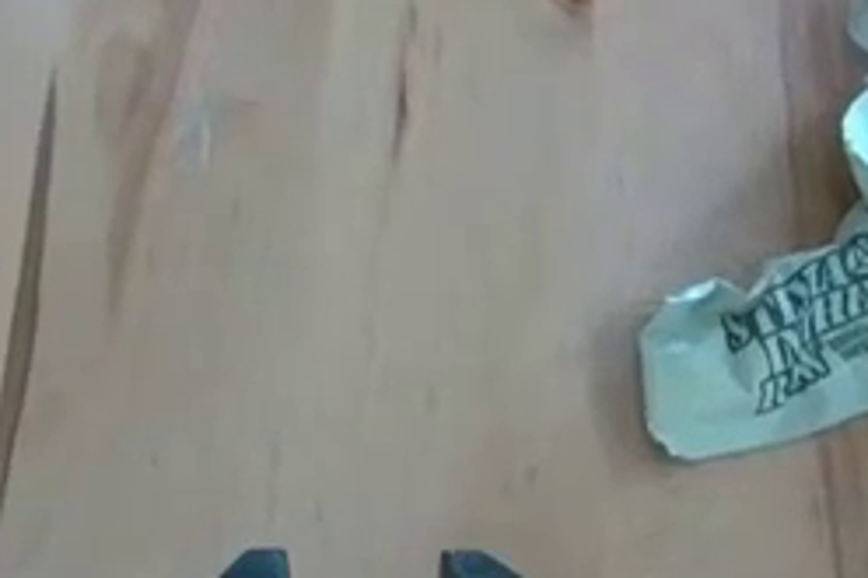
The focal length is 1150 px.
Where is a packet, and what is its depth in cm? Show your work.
Position in the image: (782, 355)
Opposite edges: (790, 256), (846, 418)
Size in the image = √((846 − 790)² + (418 − 256)²) = 171 px
Physical size ≈ 2.5 cm
Depth = focal length × physical size ÷ size in the image = 1150 × 2.5 ÷ 171 = 16.8 cm
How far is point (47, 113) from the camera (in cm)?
17.9
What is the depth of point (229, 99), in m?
0.181
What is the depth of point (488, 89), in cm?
18.4
